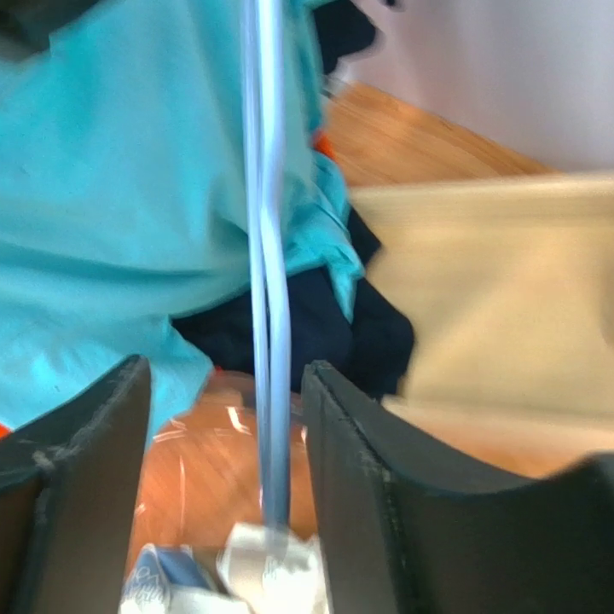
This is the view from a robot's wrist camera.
Tell the distance of the fingers tips to the cloth near (41,240). Measure in metres. Number only. 0.188
